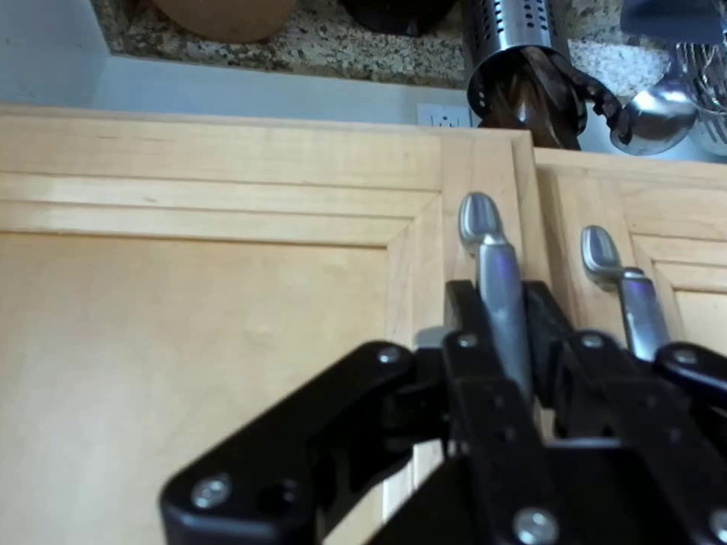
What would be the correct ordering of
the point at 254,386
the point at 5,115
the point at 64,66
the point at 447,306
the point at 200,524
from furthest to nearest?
the point at 64,66
the point at 5,115
the point at 254,386
the point at 447,306
the point at 200,524

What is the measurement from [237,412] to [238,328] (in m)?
0.031

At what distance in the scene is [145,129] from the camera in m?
0.231

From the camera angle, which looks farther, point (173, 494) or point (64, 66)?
point (64, 66)

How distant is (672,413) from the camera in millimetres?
92

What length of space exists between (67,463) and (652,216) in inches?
9.70

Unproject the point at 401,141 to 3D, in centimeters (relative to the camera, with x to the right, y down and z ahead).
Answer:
(1.6, -5.4, 23.1)

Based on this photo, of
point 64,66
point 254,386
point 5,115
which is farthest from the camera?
point 64,66

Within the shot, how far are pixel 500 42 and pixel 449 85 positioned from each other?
0.434ft

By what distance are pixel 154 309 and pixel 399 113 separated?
1.806 ft

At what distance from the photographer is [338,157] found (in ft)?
0.750

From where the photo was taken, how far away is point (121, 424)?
0.615 ft

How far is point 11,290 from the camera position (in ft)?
0.684

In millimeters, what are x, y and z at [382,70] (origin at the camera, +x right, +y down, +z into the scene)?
(26, -260, 712)

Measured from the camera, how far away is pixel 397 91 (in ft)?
2.343

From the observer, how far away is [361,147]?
0.230m

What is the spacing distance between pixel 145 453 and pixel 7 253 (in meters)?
0.095

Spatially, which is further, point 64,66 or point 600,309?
point 64,66

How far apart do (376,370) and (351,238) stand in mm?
108

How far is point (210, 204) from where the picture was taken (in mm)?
221

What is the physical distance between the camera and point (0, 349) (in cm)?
19.9

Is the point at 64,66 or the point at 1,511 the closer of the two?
the point at 1,511

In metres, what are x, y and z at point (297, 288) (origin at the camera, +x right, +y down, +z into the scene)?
(-0.024, 0.006, 0.211)
